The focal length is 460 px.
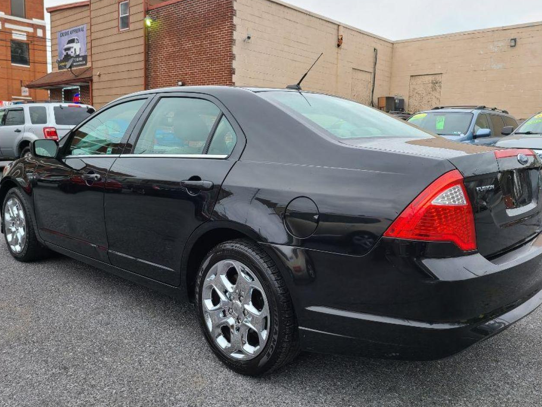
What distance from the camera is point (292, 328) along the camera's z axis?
225 cm

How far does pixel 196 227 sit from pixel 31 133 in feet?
33.8

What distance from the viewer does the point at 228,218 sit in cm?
241

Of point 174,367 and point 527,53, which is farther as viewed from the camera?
point 527,53

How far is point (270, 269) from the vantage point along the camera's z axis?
2249mm

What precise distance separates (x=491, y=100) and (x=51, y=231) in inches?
717

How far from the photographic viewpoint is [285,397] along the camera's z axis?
2.28 metres

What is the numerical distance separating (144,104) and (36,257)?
208cm

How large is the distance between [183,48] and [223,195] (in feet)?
45.8

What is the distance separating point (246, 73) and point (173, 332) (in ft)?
40.3

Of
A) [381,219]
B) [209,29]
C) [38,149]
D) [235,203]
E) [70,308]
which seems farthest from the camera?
[209,29]

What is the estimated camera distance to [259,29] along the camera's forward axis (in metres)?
14.4

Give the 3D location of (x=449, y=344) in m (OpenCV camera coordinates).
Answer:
(0.75, 0.59, 1.94)

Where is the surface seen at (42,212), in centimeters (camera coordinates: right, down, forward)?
(-194, 7, 396)

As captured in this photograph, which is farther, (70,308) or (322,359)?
(70,308)

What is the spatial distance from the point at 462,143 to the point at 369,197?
85 cm

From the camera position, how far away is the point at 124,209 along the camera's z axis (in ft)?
10.0

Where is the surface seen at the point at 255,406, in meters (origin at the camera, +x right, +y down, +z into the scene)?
(-0.07, 0.96, 2.21)

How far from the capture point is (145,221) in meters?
2.93

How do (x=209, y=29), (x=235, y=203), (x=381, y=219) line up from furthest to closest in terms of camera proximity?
(x=209, y=29) > (x=235, y=203) > (x=381, y=219)

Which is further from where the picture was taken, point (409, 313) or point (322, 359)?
point (322, 359)

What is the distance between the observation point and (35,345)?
2780 mm

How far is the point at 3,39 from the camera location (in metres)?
38.8
